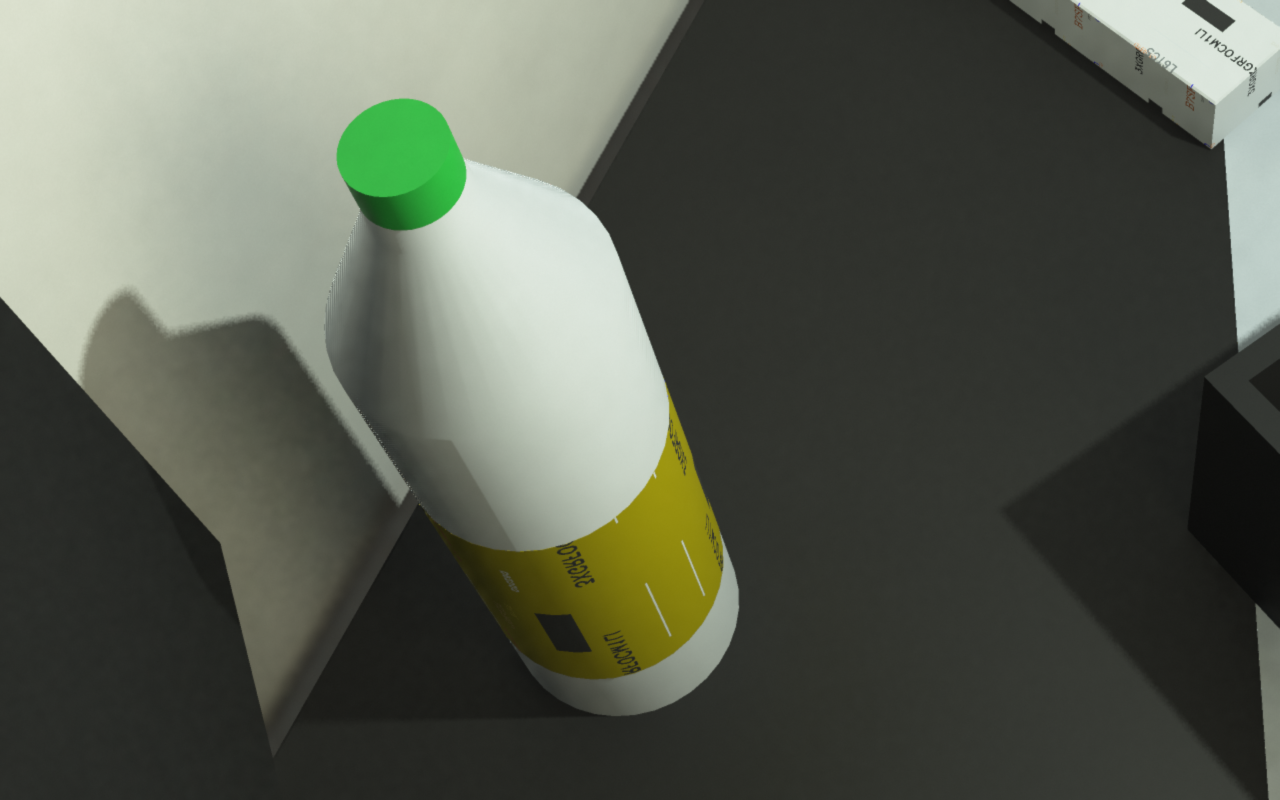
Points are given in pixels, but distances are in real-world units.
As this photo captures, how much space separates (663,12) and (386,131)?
429 millimetres

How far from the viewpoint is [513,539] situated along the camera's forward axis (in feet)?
2.082

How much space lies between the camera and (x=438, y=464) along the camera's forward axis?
0.593 m

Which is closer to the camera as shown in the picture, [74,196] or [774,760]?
[74,196]

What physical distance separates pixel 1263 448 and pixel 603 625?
8.74 inches

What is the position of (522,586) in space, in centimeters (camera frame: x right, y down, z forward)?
(-3.8, 6.0, 66.9)

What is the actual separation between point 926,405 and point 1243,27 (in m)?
0.198

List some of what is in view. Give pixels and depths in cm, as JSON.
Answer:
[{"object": "bottle", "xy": [527, 414], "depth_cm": 57.2}]

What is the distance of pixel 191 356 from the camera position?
2.265ft

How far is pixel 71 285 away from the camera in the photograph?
0.621 meters

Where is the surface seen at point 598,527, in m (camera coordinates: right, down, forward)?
(-0.013, 0.039, 0.641)

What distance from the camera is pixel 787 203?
0.869 m

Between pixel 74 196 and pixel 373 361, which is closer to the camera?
pixel 373 361

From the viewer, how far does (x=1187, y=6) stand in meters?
0.838

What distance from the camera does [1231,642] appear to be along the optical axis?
0.747 meters

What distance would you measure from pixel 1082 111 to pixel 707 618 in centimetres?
27.9

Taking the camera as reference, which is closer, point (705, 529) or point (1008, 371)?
point (705, 529)

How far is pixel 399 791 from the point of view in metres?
0.779
